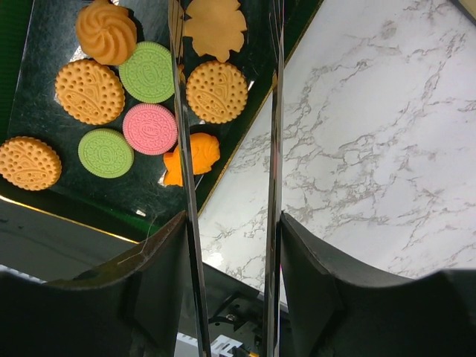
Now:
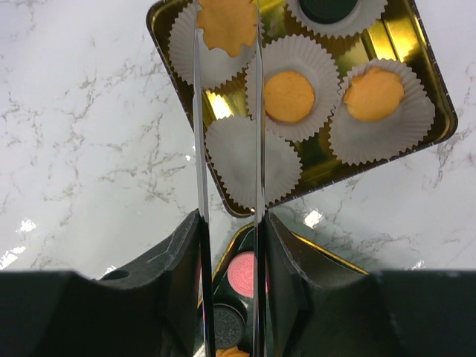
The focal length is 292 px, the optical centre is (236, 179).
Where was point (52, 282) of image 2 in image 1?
on the gripper
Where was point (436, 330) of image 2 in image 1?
on the gripper
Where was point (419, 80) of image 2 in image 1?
out of view
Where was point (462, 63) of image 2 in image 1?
out of view
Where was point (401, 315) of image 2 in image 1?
on the gripper
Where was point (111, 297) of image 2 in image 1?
on the gripper
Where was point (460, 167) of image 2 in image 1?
out of view
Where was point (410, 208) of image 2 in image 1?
out of view
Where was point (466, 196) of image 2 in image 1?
out of view
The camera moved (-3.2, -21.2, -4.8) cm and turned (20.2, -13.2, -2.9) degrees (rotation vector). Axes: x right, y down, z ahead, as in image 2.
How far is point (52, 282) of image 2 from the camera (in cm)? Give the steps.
Match in image 1: it moves with the camera, so can't triangulate
Depth ≈ 3.4 cm
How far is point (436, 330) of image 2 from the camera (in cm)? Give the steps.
Match in image 1: it moves with the camera, so can't triangulate
Depth ≈ 3.0 cm
